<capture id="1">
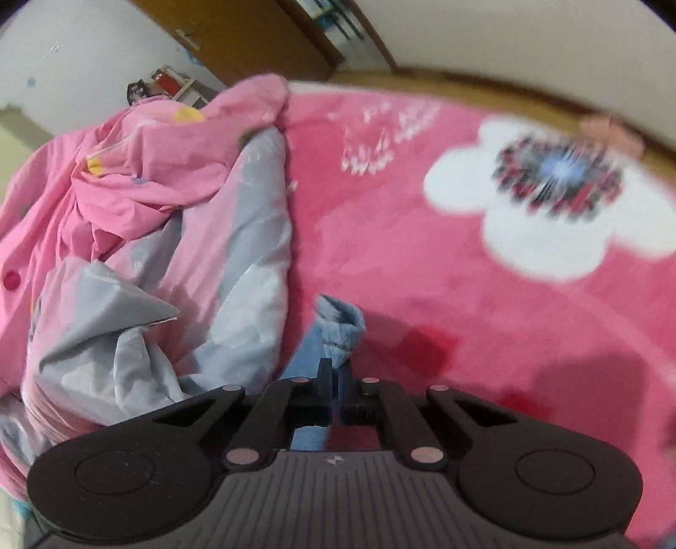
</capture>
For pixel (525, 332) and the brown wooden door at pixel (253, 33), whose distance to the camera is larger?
brown wooden door at pixel (253, 33)
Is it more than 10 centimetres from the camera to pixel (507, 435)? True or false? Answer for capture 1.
false
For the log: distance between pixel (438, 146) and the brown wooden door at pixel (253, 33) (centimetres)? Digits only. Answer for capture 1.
154.7
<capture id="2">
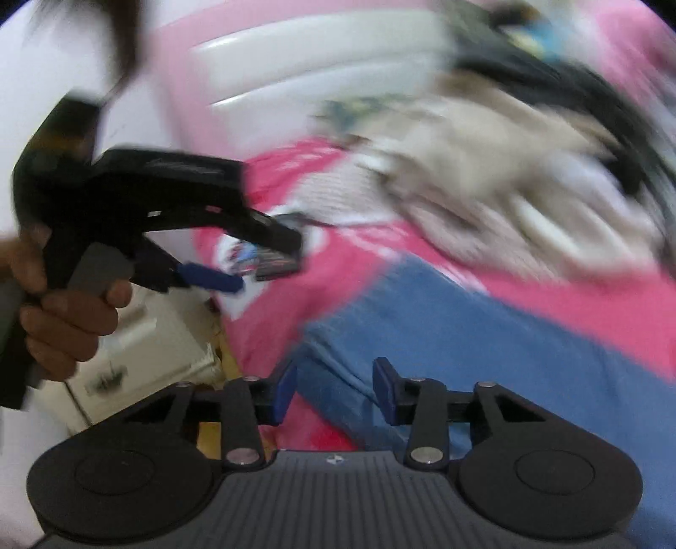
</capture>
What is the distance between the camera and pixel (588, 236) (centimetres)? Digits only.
27.0
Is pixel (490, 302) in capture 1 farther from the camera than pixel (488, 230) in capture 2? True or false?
false
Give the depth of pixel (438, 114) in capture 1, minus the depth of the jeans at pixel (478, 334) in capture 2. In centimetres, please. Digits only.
8.2
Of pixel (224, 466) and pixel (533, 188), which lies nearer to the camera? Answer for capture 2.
pixel (224, 466)
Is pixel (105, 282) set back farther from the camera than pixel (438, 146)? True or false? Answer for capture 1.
false
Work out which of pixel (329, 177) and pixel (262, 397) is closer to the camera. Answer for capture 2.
pixel (262, 397)
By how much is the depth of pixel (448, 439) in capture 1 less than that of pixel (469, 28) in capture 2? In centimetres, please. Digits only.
65.2
